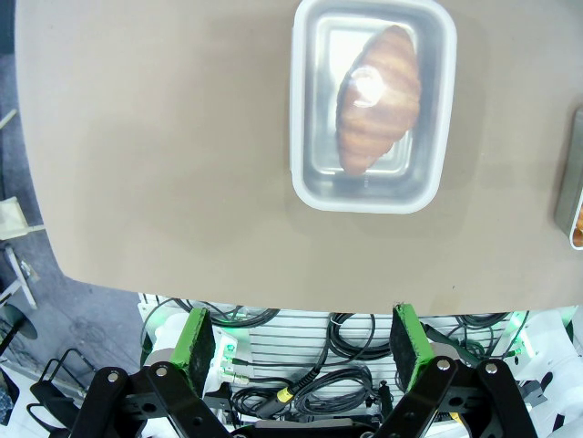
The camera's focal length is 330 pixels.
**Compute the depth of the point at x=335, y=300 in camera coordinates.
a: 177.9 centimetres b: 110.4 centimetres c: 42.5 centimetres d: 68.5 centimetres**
c: 42.5 centimetres

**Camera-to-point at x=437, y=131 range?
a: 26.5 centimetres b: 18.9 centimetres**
a: 26.5 centimetres

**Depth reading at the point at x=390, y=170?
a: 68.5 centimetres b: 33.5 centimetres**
b: 33.5 centimetres

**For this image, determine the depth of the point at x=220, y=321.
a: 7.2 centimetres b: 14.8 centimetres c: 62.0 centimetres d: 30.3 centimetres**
c: 62.0 centimetres

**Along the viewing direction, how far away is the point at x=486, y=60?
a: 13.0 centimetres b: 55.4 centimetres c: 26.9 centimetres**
c: 26.9 centimetres

